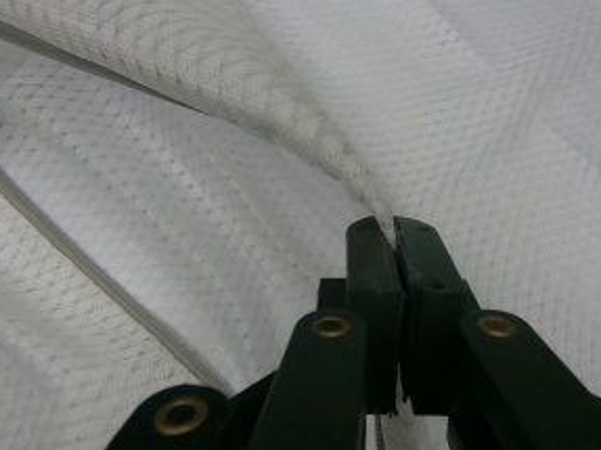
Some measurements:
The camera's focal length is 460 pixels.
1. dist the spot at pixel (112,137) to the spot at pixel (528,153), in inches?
8 inches
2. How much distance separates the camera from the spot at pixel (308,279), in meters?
0.19 meters
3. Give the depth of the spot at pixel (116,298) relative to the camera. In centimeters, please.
19 centimeters
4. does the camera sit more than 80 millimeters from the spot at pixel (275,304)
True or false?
True
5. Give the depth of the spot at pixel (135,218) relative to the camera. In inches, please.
8 inches
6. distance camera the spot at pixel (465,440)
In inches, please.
3 inches
